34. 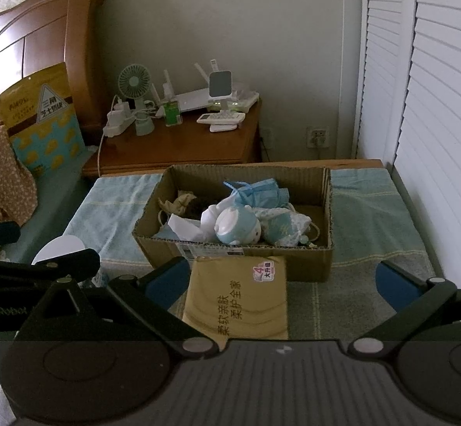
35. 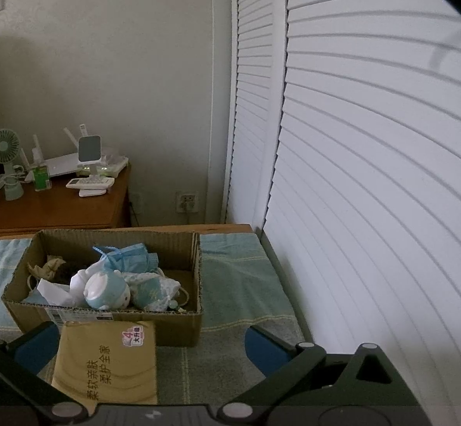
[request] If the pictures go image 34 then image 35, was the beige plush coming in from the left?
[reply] no
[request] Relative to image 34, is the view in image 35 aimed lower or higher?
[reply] higher
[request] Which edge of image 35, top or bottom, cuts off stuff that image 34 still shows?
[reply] bottom
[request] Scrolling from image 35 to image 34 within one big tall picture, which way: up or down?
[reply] down
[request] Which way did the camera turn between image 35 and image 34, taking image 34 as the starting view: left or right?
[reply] right
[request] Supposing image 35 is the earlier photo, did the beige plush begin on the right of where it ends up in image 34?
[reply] no
